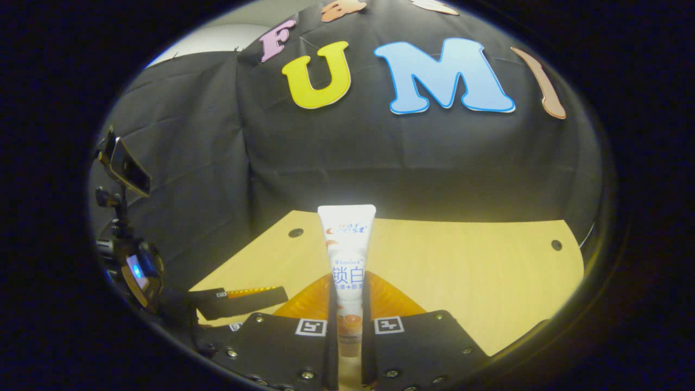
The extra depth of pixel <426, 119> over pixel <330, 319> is 32.2 cm.
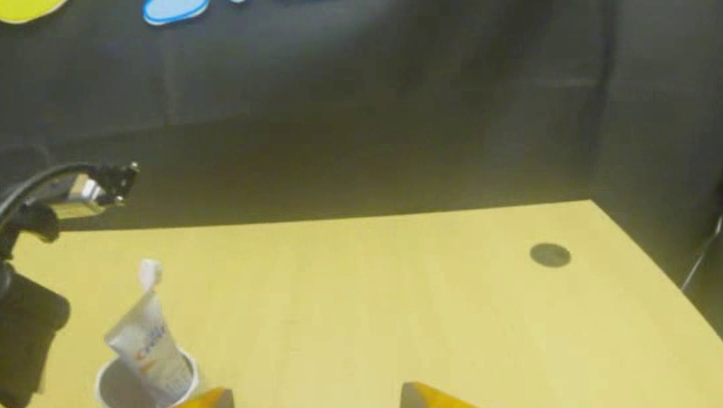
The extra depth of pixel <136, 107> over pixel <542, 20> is 11.6 cm.
